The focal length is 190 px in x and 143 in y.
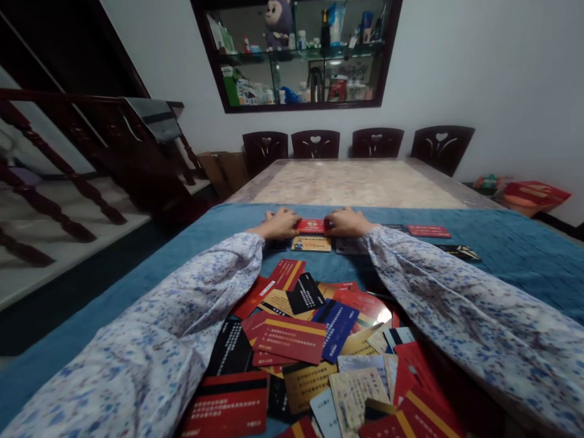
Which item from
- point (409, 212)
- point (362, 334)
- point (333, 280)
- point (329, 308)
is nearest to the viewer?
point (362, 334)

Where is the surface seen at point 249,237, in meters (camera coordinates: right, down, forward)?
(-0.071, 0.041, 0.325)

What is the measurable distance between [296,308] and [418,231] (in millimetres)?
372

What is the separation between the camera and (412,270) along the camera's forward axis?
0.248 metres

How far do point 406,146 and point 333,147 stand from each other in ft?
1.991

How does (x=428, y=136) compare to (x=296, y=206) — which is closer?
(x=296, y=206)

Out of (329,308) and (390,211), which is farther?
(390,211)

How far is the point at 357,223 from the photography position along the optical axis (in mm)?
359

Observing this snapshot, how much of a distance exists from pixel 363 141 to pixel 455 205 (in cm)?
131.6

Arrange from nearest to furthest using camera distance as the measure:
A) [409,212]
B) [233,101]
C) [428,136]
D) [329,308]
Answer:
[329,308] → [409,212] → [428,136] → [233,101]

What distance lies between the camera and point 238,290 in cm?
28.8

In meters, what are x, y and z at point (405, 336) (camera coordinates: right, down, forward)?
(0.141, 0.195, 0.228)

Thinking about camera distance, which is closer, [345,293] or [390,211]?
[345,293]

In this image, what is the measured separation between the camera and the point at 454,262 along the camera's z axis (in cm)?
21.7

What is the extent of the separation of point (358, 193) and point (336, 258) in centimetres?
43.5

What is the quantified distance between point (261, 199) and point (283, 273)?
432 mm

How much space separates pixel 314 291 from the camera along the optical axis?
313 millimetres

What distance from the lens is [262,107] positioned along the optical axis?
1.653 m

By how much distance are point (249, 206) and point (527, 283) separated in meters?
0.673

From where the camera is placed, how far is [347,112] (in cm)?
156.9

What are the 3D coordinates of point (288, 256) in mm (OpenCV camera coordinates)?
(-6, 106, 404)

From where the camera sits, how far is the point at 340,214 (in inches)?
15.35

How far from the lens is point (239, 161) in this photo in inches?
75.73
